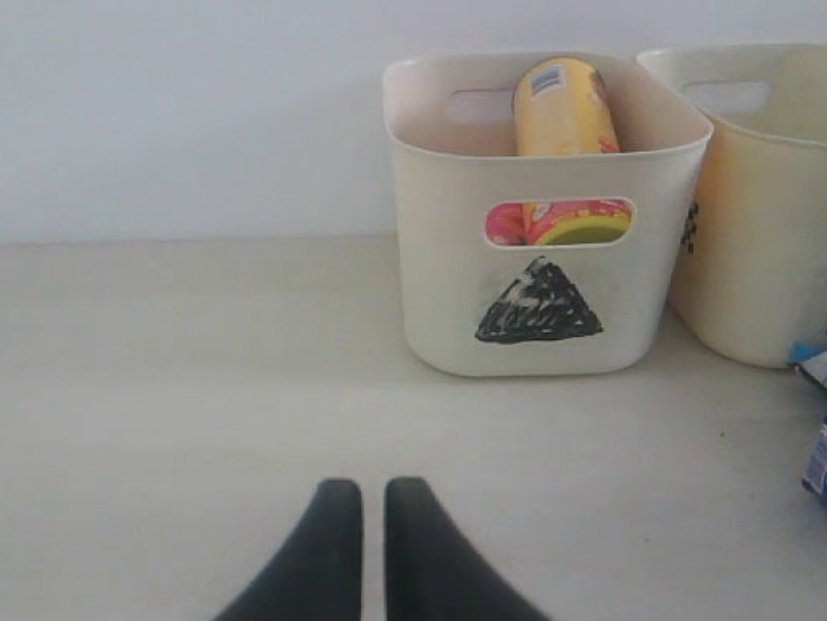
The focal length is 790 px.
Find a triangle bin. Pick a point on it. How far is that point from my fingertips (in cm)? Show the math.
Where the fingertips would meet: pixel (387, 562), depth ≈ 12.0 cm
Triangle bin: pixel (444, 241), depth ≈ 43.8 cm
Ahead = object depth − fingertip depth = 43.8 − 12.0 = 31.8 cm
Right of the fingertips ≈ 3.6 cm
Down from the fingertips ≈ -9.2 cm
Total distance = √(ahead² + right² + down²) = √(31.8² + 3.6² + (-9.2)²) = 33.3 cm
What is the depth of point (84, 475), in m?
0.43
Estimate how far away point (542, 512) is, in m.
0.40
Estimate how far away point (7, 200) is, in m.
0.67
